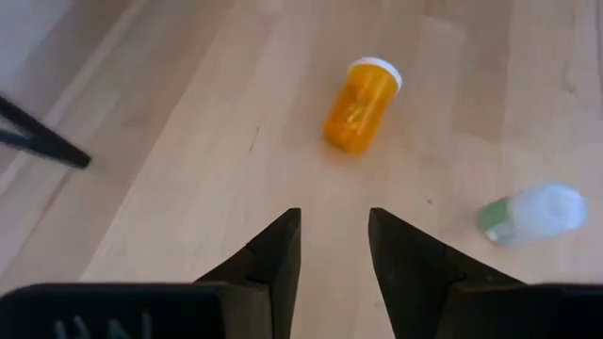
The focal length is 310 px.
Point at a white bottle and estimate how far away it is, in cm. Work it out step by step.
Pixel: (532, 216)
Edge pixels: (525, 190), (539, 238)
Apparent size = √((539 − 525)² + (238 − 190)²) = 50 px
Real size ≈ 3.2 cm
Distance = focal length × real size / apparent size = 310 × 3.2 / 50 = 19.8 cm
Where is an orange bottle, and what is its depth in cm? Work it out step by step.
Pixel: (373, 84)
Edge pixels: (340, 147), (383, 60)
Apparent size = √((383 − 340)² + (147 − 60)²) = 97 px
Real size ≈ 7.6 cm
Distance = focal length × real size / apparent size = 310 × 7.6 / 97 = 24.3 cm
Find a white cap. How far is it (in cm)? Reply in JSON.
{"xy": [367, 60], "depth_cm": 24.3}
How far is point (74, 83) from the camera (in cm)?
26.0
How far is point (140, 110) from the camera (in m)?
0.256
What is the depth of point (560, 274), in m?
0.235
